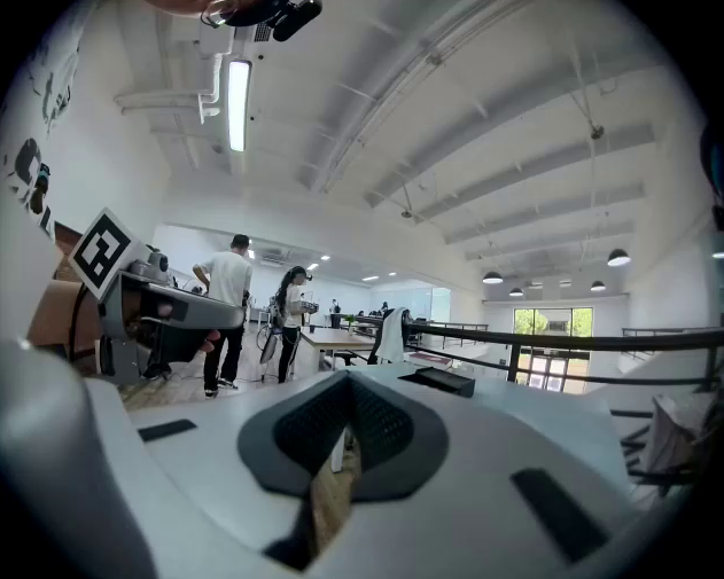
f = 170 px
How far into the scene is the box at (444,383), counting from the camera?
It's 659 mm away.
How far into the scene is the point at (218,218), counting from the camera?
It's 2464 mm away.
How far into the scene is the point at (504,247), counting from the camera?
It's 4775 mm away.
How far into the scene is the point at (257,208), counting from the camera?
It's 2852 mm away.
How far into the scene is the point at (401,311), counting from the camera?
It's 1575 mm away.
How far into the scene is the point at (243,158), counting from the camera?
It's 2203 mm away.
